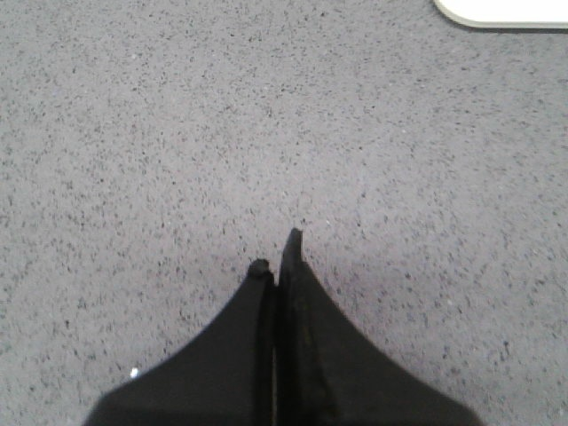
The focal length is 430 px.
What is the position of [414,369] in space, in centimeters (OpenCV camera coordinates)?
(6.8, 9.2, 23.0)

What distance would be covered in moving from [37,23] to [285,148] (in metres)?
0.220

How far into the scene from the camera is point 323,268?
0.252 m

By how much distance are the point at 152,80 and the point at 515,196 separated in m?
0.251

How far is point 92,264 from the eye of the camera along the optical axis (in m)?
0.259

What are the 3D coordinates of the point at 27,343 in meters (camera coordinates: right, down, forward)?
(-0.143, 0.083, 0.244)

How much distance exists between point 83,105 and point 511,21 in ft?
0.990

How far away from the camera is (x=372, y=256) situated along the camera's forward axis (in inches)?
9.97

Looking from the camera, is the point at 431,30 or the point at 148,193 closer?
the point at 148,193

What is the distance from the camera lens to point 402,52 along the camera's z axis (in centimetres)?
30.6

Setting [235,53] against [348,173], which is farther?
[235,53]

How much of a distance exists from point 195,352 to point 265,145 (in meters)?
0.220

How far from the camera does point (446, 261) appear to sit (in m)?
0.250

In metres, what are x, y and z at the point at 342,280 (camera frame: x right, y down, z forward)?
(0.033, 0.050, 0.249)

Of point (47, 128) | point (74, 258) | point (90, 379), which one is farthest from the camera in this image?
point (47, 128)

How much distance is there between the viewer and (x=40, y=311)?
250 millimetres

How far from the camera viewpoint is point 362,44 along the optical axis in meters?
0.312

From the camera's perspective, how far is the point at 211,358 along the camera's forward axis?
0.235 feet

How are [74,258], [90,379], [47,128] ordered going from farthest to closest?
[47,128]
[74,258]
[90,379]

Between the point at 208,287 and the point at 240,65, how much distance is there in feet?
0.518

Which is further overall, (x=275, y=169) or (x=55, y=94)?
(x=55, y=94)

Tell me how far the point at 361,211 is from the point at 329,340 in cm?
19.0

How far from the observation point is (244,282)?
107 mm
